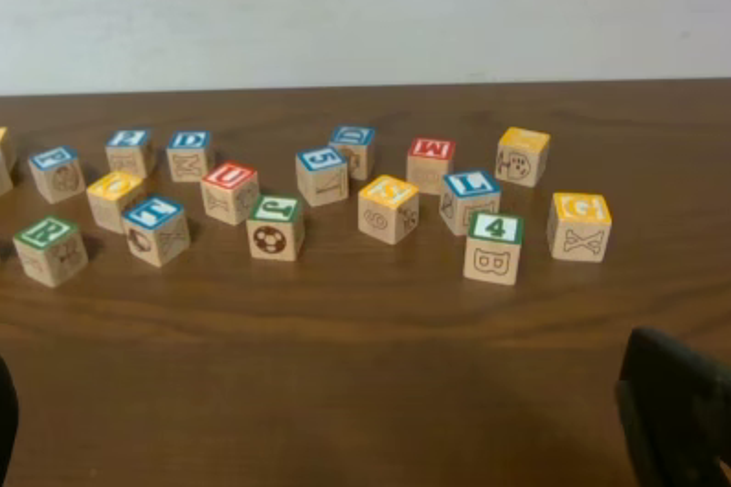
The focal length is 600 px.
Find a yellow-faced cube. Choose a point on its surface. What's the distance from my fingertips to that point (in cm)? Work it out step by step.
Where the fingertips would meet: at (300, 397), depth ~ 9.5 cm
Yellow-faced cube: at (522, 151), depth ~ 43.0 cm
Ahead = object depth - fingertip depth = 43.0 - 9.5 = 33.5 cm
Right of the fingertips ~ 15.9 cm
Down from the fingertips ~ -5.4 cm
Straight-line distance = sqrt(ahead**2 + right**2 + down**2) = sqrt(33.5**2 + 15.9**2 + (-5.4)**2) = 37.5 cm
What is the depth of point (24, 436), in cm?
28.4
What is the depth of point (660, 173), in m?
0.44
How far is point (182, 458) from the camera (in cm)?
26.9
